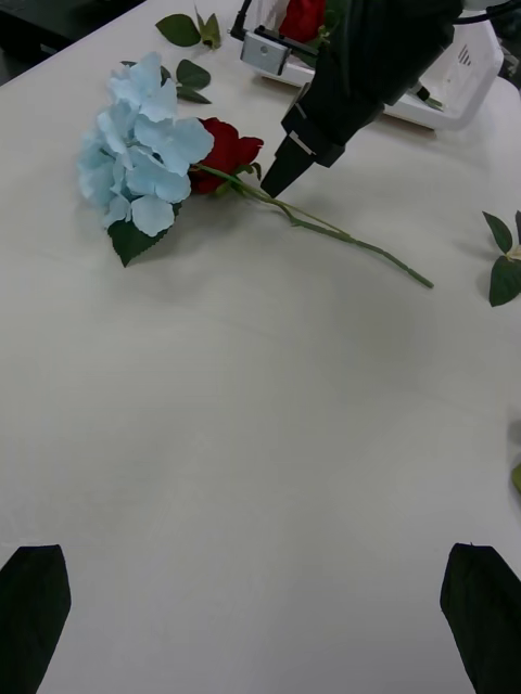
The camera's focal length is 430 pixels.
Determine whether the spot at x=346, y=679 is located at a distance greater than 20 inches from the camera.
nope

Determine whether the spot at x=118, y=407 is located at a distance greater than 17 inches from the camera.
nope

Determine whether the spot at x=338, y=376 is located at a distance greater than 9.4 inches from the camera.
yep

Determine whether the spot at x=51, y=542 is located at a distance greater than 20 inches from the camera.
nope

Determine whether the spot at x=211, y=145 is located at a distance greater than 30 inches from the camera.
nope

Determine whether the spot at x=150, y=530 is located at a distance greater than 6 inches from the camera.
yep

